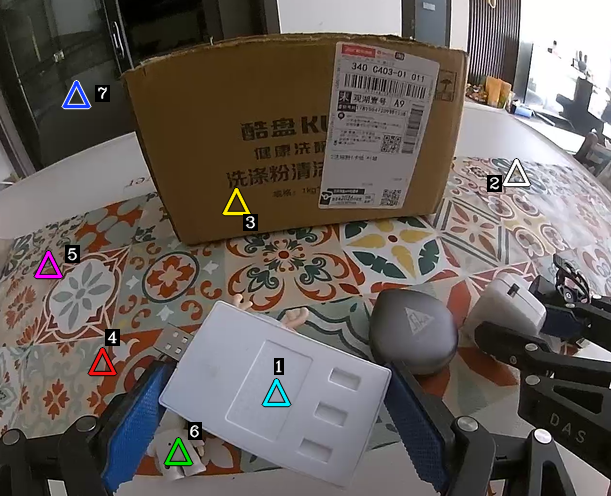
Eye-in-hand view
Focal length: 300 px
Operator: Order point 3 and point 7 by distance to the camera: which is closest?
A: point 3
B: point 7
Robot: A
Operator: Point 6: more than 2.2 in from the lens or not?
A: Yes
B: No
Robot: A
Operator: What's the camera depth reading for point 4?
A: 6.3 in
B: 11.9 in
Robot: A
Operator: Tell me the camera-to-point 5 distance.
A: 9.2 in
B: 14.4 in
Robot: A
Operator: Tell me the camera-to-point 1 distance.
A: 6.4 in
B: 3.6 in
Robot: B
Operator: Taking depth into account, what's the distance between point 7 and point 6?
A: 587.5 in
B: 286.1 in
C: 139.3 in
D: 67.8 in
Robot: D
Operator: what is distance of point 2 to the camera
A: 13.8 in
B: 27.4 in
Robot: A
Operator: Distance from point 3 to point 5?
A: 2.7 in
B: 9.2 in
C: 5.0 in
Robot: B
